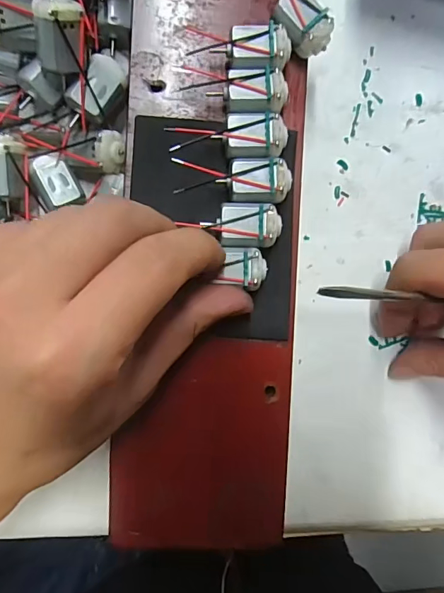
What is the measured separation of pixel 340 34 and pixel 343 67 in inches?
0.73

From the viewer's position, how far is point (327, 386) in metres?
0.240

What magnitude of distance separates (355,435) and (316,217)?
0.120 meters

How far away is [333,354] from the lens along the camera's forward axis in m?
0.241

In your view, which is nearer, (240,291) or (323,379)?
(240,291)

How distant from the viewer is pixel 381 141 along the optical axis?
9.48 inches

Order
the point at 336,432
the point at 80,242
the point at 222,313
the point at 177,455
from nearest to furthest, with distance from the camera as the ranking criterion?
the point at 80,242
the point at 222,313
the point at 177,455
the point at 336,432

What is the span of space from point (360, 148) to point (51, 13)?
0.523 ft

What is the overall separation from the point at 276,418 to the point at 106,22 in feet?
0.650

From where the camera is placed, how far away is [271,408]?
0.211 metres

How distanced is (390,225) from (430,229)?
0.105 ft

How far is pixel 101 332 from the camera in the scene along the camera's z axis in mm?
130

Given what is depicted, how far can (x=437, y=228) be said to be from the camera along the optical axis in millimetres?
208

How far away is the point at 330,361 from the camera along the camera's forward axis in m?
0.240

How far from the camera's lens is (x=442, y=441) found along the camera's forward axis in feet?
0.804

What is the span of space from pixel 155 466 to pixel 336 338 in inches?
4.49

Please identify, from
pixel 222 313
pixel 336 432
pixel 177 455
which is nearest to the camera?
pixel 222 313

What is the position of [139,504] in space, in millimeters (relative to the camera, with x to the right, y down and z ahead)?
(-38, 96, 205)

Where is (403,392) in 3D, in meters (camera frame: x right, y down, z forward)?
(0.099, 0.052, 0.242)

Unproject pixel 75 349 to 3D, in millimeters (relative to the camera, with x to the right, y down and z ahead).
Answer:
(-42, 15, 126)

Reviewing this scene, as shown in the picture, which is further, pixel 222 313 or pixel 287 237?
pixel 287 237

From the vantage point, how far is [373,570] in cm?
119.8

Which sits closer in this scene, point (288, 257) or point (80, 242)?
point (80, 242)
